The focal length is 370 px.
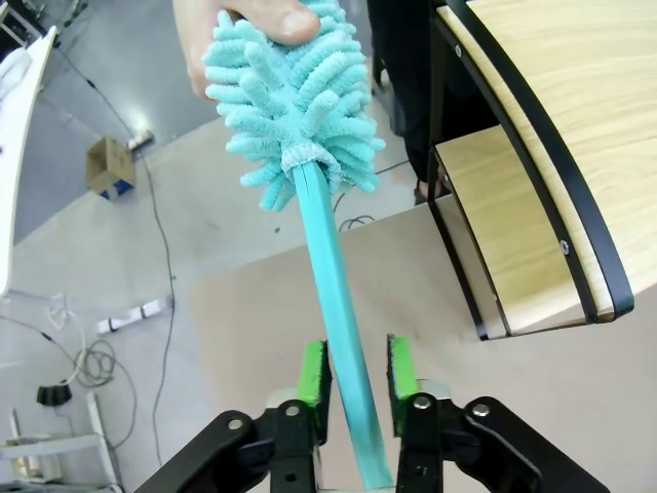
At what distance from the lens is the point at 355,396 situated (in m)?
0.13

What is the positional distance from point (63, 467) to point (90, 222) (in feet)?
4.77

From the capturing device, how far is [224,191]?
168.3 cm

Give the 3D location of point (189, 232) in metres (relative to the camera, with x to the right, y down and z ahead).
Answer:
(-0.675, -0.093, 1.666)

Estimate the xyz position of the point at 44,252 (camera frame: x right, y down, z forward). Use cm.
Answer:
(-185.9, -0.1, 189.6)

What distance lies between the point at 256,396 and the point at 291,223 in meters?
1.13

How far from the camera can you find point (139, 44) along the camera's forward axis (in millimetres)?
2042

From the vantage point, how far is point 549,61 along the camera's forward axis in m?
0.17

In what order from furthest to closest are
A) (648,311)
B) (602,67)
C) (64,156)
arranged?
(64,156)
(648,311)
(602,67)

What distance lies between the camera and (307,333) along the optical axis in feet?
1.66

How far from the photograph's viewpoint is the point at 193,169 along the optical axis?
5.769 ft

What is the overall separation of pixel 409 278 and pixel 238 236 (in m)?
1.23

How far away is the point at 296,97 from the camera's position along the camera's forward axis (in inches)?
5.44

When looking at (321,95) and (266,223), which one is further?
(266,223)

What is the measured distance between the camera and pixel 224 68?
0.14 metres

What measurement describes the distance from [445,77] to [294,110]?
0.603ft

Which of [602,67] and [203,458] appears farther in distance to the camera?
[602,67]

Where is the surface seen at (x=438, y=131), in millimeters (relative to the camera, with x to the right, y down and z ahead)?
(103, -117, 341)

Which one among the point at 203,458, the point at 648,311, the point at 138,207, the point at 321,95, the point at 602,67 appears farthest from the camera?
the point at 138,207

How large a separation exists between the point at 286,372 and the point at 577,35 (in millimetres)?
497

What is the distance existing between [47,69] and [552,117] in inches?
149.65

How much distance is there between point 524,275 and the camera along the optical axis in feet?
1.02

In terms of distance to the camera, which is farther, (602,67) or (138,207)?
(138,207)
